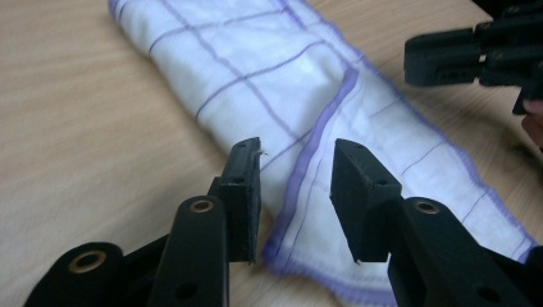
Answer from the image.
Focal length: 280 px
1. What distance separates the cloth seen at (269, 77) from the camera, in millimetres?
170 millimetres
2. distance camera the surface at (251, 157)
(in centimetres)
8.9 centimetres
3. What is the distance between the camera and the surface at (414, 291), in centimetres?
6.4 centimetres
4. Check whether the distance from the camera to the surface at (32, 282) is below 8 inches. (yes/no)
Yes
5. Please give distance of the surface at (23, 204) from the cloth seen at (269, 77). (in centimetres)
13.4 centimetres
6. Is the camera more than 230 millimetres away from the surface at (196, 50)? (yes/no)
No
